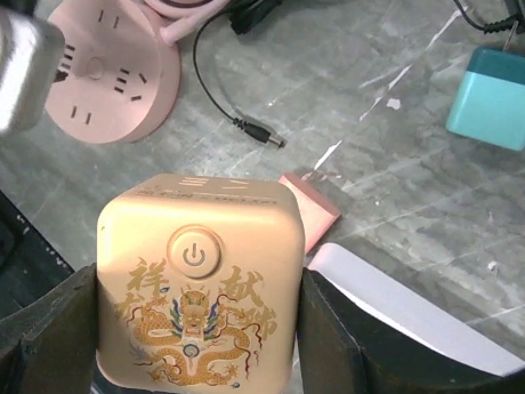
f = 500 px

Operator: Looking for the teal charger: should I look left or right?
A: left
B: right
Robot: B: right
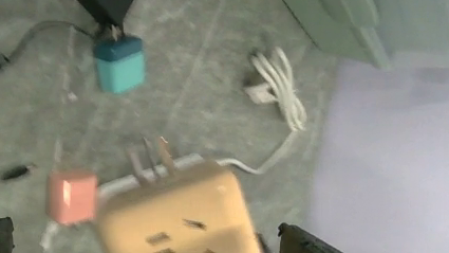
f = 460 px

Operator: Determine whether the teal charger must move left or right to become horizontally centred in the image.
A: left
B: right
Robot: B: right
